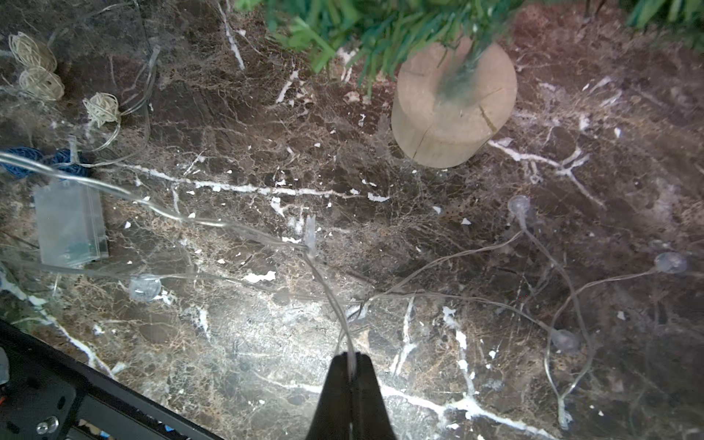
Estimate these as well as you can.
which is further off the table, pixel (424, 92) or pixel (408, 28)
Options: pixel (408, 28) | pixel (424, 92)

pixel (408, 28)

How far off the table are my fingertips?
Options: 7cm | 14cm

14cm

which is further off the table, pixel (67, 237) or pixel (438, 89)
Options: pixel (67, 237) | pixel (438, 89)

pixel (438, 89)

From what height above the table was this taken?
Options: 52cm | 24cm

24cm

